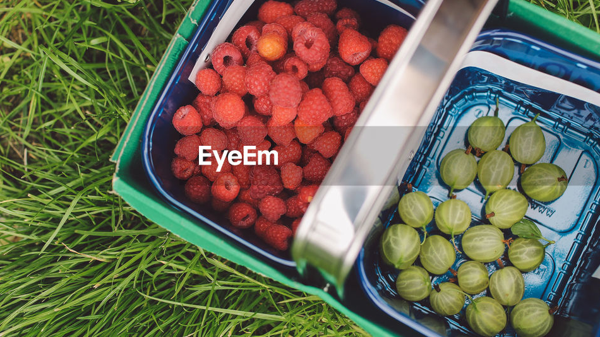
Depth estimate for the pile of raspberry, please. 27.3 centimetres
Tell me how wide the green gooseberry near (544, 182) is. 2.1 centimetres
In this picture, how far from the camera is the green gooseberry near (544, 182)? 29.4 centimetres
